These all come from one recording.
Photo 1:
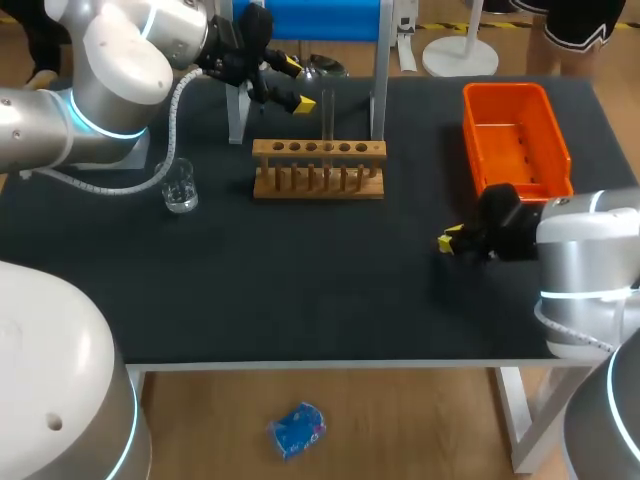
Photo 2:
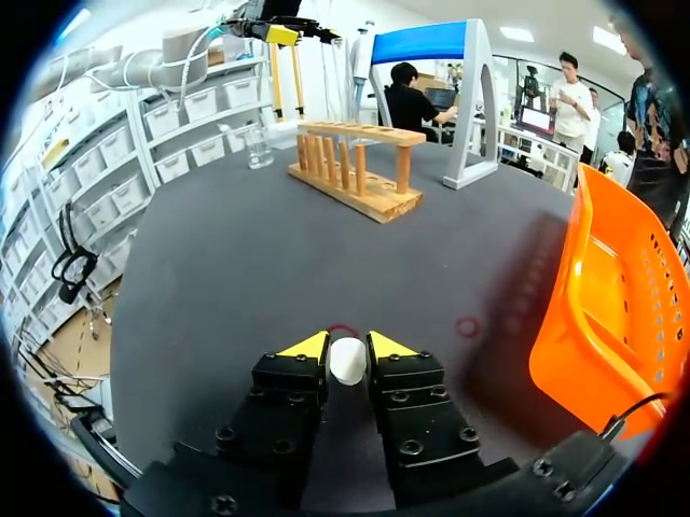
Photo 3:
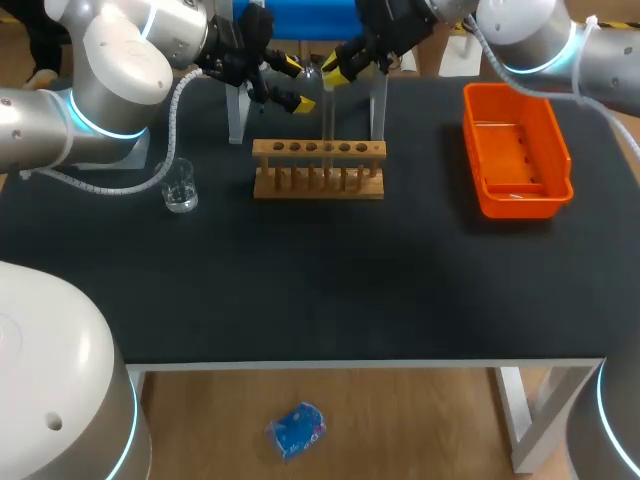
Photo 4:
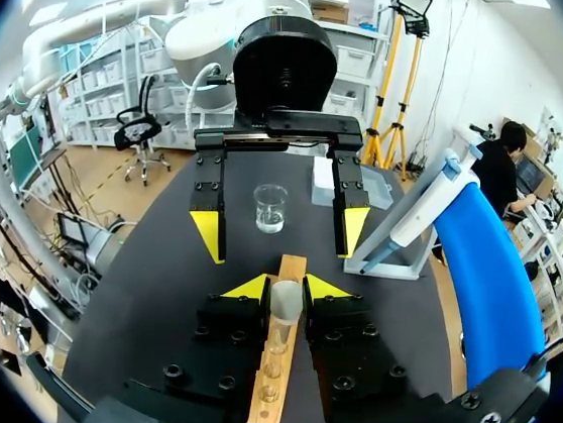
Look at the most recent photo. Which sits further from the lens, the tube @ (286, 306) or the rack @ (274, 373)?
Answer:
the rack
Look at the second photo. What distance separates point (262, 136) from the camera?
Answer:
0.409 meters
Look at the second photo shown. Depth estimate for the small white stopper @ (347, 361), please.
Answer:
0.093 meters
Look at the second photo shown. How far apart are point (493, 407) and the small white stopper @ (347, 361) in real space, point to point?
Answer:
0.090 meters
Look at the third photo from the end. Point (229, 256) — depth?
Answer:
0.212 meters
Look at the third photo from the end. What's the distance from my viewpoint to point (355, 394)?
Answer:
0.107 meters
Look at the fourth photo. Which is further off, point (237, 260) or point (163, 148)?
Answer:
point (163, 148)
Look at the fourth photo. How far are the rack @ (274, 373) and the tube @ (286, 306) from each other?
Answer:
0.166 meters
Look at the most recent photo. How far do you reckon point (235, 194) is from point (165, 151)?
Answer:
2.147 meters
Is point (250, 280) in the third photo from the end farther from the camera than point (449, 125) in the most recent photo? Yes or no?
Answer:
no
